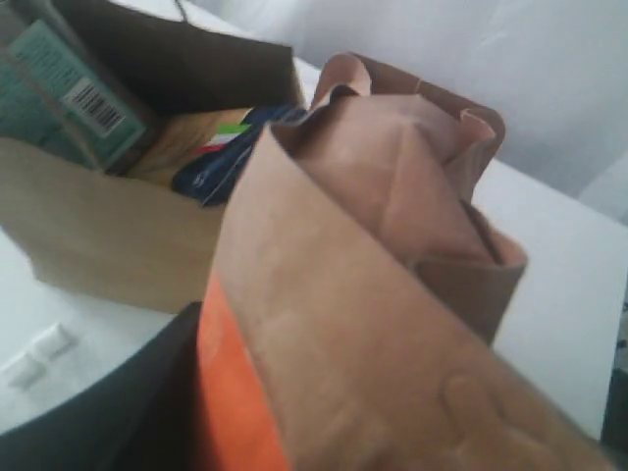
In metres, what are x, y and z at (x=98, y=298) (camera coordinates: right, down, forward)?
(-0.221, 0.087, 0.502)

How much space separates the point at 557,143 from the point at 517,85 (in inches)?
4.41

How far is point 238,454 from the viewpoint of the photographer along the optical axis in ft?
0.201

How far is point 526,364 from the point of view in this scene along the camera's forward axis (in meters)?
0.538

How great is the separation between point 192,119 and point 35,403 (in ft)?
1.017

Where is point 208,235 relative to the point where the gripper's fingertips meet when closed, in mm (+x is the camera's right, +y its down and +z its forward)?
(-74, -17, 224)

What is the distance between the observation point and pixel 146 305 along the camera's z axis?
49.1cm

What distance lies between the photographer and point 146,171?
0.329m

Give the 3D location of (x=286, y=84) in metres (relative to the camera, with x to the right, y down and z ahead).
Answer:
(-0.020, -0.095, 0.356)

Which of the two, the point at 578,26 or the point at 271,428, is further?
the point at 578,26

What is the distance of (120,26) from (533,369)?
52.0cm

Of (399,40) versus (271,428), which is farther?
(399,40)

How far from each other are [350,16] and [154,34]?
402 millimetres

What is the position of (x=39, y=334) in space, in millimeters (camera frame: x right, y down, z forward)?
(-268, 117, 478)

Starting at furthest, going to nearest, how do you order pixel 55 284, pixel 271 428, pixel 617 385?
pixel 617 385 → pixel 55 284 → pixel 271 428

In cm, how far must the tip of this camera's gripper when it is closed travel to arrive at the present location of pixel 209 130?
25.3

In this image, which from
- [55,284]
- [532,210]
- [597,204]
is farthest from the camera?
[597,204]

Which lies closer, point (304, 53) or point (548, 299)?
point (548, 299)

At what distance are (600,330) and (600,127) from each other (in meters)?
0.263

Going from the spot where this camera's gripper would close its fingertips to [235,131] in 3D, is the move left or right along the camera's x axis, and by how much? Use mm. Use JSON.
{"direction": "left", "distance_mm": 54}

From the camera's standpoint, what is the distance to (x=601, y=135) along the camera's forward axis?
65.2cm

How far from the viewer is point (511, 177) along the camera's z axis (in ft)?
2.153

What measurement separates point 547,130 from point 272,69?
48.7 cm

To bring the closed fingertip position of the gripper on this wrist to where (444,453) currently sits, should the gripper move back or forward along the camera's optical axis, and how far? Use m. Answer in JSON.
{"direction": "back", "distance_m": 0.057}

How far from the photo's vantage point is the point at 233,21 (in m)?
0.779

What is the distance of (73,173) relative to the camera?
0.300 meters

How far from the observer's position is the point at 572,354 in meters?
0.551
